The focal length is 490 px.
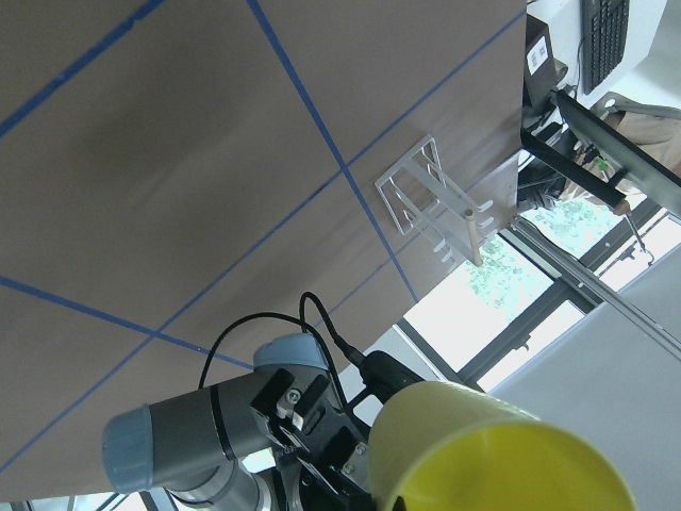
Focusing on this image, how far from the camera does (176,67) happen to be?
496mm

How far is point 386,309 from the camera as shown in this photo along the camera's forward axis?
4.460 ft

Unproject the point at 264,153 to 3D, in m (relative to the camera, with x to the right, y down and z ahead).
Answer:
(-0.102, -0.139, 0.657)

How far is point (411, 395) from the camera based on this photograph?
0.720ft

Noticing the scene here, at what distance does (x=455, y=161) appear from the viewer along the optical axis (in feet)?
3.354

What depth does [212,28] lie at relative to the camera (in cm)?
49.3

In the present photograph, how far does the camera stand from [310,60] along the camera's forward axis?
0.599 m

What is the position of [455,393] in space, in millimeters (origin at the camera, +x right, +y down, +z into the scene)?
(47, 55, 203)

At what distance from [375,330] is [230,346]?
56.6cm

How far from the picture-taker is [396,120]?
795 mm

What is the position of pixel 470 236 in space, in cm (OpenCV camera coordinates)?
(22.8, -3.8, 87.0)

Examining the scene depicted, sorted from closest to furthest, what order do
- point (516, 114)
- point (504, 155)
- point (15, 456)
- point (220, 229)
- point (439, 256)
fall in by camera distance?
point (220, 229) < point (15, 456) < point (516, 114) < point (504, 155) < point (439, 256)

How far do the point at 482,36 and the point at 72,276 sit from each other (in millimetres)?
690

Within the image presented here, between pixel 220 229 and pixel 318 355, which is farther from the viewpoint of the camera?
pixel 220 229

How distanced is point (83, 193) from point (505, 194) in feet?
3.574

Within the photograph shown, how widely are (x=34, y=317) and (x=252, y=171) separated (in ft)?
1.055

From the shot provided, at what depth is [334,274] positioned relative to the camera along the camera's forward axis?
1.018 m

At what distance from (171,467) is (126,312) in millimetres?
302

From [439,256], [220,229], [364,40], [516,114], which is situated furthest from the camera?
[439,256]

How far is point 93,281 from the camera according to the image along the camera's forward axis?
617mm

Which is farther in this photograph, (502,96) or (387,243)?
(387,243)

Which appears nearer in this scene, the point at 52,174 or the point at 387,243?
the point at 52,174

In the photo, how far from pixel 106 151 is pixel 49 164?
5.5 centimetres
